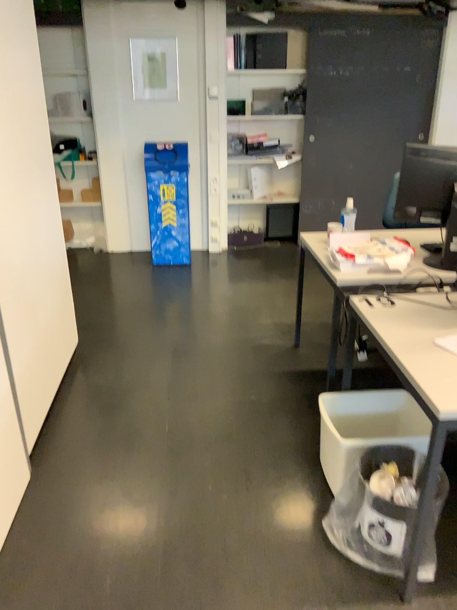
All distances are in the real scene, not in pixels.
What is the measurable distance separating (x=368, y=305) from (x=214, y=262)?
2.97 m

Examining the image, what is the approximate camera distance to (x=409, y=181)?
2.37 meters

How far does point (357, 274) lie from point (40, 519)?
1651mm

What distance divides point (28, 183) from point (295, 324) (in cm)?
173

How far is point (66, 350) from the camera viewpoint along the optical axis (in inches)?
112

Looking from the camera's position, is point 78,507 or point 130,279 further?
point 130,279

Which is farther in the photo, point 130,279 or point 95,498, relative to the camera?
point 130,279

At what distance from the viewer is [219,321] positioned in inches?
142

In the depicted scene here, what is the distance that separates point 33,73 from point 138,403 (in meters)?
1.69

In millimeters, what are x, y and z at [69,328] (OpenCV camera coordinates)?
(-905, 174, 2895)

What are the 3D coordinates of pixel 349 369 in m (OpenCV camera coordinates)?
(0.67, 0.39, 2.79)

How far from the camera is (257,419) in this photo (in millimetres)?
2508

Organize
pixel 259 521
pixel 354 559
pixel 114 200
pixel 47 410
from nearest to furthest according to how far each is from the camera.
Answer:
pixel 354 559 < pixel 259 521 < pixel 47 410 < pixel 114 200

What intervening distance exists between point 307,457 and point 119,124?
3.64 metres

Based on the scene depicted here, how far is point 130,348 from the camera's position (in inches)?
127

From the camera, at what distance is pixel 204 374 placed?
293 cm

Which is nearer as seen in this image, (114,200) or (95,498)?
(95,498)

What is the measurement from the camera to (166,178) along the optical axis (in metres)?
4.44

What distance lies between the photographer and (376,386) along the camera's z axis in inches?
114

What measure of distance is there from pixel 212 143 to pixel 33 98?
2.62 m

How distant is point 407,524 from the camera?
161 cm

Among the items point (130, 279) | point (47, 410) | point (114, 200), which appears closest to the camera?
point (47, 410)

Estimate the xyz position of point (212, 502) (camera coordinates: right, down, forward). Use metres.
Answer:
(-0.06, 0.81, 2.01)
